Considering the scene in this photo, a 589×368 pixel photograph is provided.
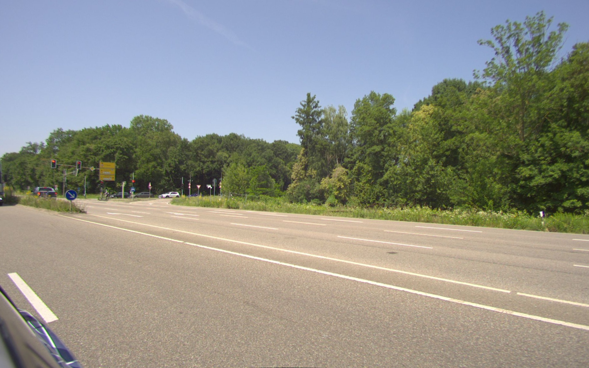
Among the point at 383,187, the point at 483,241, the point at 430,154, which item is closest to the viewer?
the point at 483,241

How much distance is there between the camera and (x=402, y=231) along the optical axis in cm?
1322

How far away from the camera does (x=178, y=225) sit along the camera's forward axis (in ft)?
44.1

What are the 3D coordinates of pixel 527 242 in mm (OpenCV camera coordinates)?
(8055, 1954, 10364)

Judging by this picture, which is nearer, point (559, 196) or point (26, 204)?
point (559, 196)

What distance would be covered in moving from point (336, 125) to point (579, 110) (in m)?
43.5

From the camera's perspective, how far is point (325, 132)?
6089 centimetres

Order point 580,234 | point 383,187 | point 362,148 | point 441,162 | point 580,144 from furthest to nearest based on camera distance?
1. point 362,148
2. point 383,187
3. point 441,162
4. point 580,144
5. point 580,234

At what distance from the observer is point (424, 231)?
13158 millimetres

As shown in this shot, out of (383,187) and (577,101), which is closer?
(577,101)

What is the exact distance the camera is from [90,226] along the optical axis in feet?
40.4

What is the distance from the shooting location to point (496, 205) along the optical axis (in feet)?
84.8

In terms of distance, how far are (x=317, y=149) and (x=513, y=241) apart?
50.7 m

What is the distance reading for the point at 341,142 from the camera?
7009 cm

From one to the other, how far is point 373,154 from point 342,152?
59.2 feet

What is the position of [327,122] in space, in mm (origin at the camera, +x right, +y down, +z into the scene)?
(8534, -13249, 69330)

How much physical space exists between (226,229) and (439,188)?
38905 millimetres

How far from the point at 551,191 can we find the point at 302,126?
44572 mm

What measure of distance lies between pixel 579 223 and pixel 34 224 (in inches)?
982

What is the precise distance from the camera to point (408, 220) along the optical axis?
770 inches

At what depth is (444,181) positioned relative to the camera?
42.1 m

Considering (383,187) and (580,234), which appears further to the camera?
(383,187)

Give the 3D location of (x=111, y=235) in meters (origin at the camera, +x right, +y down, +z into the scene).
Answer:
(-5.70, 1.64, 9.79)
